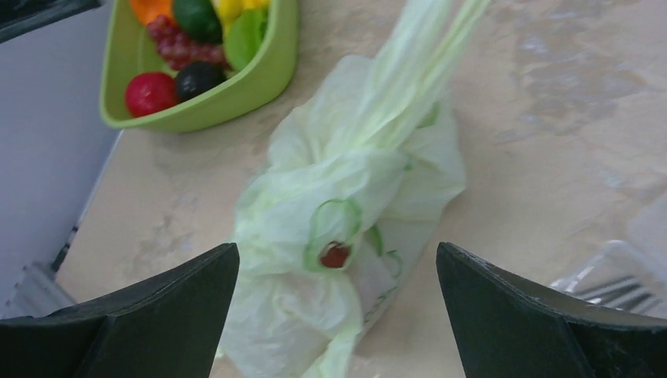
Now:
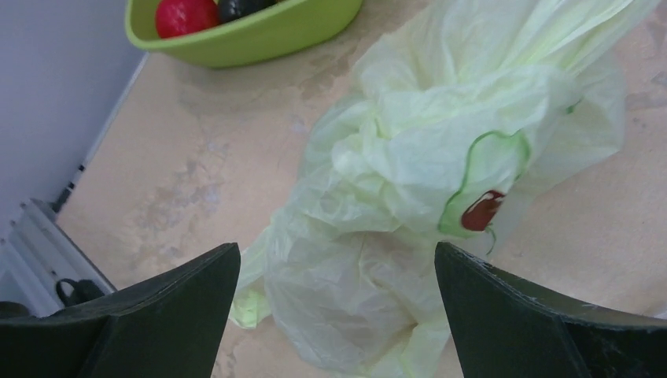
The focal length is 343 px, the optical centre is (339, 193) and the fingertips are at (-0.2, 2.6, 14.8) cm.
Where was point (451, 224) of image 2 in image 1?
[318, 267]
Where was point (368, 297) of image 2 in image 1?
[280, 324]
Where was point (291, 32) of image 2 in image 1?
[236, 102]
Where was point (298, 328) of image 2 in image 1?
[236, 352]
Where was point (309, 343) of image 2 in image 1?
[246, 363]
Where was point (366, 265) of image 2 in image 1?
[278, 299]
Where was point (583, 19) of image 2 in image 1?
[384, 114]
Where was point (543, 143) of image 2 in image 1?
[386, 196]
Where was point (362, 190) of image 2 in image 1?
[256, 246]
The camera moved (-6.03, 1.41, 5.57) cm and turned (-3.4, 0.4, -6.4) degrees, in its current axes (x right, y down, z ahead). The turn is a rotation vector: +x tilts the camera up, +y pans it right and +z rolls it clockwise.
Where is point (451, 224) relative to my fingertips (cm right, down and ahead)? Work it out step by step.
In image 1: (318, 267)
Lens distortion: small
Without the rotation = (318, 267) rotated by (3.4, -0.4, 6.4) degrees = (309, 243)
Disparity in x = 309 − 451 = -142 px
Pixels from centre = 309 − 339 = -30 px
Depth = (focal length × move right − pixels from centre × move ahead) ÷ disparity = (343 × (-6.03) − (-30) × 5.57) ÷ (-142) = (-2068.29 − (-167.1)) ÷ (-142) = -1901.19 ÷ (-142) = 13.4 cm
Right of the camera = (x − centre x) × depth ÷ focal length = (451 − 339) × 13.4 ÷ 343 = 4.4 cm
Down from the camera = (y − centre y) × depth ÷ focal length = (224 − 193) × 13.4 ÷ 343 = 1.2 cm
From the fingertips = (right, down, depth) − fingertips = (4.4, 1.2, 13.4) − (-0.2, 2.6, 14.8) = (4.6, -1.4, -1.4) cm
Between the fingers? no
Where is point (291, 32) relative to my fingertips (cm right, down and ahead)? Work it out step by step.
In image 1: (236, 102)
Lens distortion: small
Without the rotation = (236, 102) rotated by (3.4, -0.4, 6.4) degrees = (244, 68)
Disparity in x = 244 − 291 = -47 px
Pixels from centre = 244 − 339 = -95 px
Depth = (focal length × move right − pixels from centre × move ahead) ÷ disparity = (343 × (-6.03) − (-95) × 5.57) ÷ (-47) = (-2068.29 − (-529.15)) ÷ (-47) = -1539.14 ÷ (-47) = 32.7 cm
Right of the camera ≈ -4.7 cm
Down from the camera ≈ -15.5 cm
From the fingertips = (right, down, depth) − fingertips = (-4.7, -15.5, 32.7) − (-0.2, 2.6, 14.8) = (-4.5, -18.1, 17.9) cm
Between the fingers? no
